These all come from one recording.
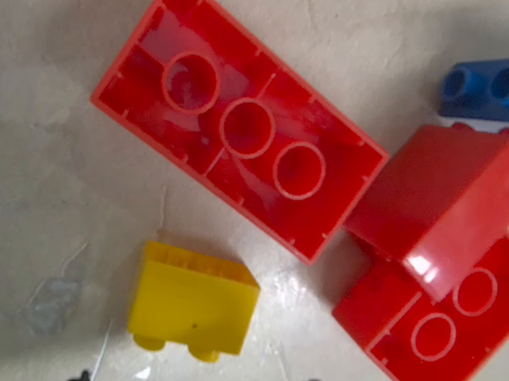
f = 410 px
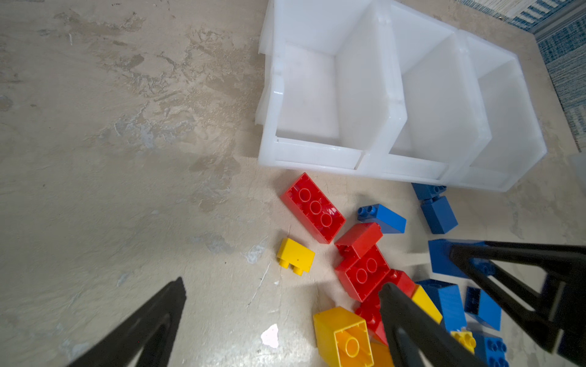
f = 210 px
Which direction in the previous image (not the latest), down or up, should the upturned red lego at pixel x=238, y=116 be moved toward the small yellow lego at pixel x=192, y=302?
down
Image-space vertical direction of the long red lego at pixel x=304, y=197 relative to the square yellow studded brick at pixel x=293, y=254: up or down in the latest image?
up
